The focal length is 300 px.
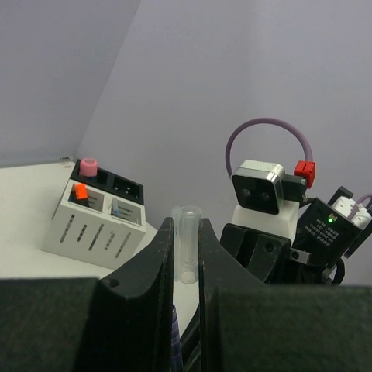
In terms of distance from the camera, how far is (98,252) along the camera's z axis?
68.6 centimetres

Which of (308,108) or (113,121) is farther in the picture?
(113,121)

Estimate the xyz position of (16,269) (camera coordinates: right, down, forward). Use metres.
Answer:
(-0.325, 0.160, 0.590)

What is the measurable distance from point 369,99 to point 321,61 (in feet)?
0.496

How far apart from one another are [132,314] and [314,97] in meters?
0.823

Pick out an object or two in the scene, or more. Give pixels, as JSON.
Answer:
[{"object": "clear pen cap", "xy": [188, 244]}]

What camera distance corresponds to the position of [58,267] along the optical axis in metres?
0.645

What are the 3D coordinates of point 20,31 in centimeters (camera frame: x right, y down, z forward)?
(-37.4, -35.0, 70.0)

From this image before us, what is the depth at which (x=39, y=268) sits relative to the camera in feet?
2.029

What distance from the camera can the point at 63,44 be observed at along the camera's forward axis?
2.646ft

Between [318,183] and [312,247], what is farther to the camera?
[318,183]

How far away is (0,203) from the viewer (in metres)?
0.719

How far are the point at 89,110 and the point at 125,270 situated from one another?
104.6 cm

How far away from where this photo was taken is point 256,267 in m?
0.230

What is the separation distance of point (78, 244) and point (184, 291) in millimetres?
290

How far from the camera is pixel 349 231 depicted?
0.282 m

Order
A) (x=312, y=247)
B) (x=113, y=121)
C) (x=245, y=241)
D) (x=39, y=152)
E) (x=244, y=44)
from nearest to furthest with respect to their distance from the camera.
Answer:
(x=245, y=241), (x=312, y=247), (x=244, y=44), (x=39, y=152), (x=113, y=121)

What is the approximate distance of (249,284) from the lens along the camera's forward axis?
76 mm
